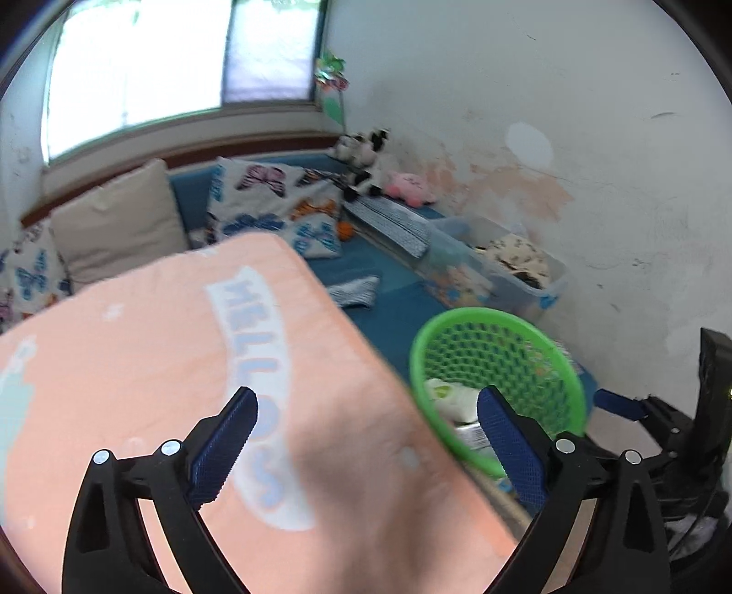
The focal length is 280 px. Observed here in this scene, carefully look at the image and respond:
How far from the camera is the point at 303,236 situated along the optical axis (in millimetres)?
1062

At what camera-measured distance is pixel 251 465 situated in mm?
210

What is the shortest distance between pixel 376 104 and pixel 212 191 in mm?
932

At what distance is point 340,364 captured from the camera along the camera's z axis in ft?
1.026

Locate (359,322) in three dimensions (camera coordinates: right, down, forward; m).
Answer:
(-0.017, 0.032, 0.812)

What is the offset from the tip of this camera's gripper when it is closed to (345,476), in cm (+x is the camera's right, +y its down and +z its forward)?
(-1.7, 10.8, 8.4)

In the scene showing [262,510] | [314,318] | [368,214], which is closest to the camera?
[262,510]

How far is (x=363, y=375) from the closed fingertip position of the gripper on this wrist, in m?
0.175

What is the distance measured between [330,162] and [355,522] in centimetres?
138.6

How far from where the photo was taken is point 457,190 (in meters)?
1.027

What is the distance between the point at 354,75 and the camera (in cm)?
122.1

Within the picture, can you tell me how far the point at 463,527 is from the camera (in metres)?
0.178

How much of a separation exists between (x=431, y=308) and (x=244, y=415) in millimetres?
846

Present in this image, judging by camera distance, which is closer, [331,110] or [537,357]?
[537,357]

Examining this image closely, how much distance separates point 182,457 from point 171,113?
2.041 meters

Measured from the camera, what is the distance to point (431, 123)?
3.263 ft

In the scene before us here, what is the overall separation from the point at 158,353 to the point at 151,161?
4.426ft

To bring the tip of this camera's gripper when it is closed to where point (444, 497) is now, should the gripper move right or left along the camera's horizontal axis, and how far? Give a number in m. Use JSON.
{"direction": "right", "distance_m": 0.069}

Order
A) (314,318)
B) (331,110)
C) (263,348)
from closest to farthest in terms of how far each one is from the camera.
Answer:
(263,348) → (314,318) → (331,110)

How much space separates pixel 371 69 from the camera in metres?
1.108

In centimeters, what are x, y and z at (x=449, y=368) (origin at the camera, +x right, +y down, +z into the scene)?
(14.5, 9.9, 46.8)

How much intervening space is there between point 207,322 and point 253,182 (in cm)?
87.1

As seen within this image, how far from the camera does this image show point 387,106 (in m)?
1.137

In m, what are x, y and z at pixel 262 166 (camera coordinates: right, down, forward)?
(-0.423, -0.596, 0.995)

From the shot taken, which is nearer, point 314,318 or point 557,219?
point 314,318

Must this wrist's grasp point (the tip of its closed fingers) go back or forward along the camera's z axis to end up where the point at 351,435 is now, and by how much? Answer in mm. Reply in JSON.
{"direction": "forward", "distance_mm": 115}

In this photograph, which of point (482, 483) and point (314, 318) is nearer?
point (482, 483)
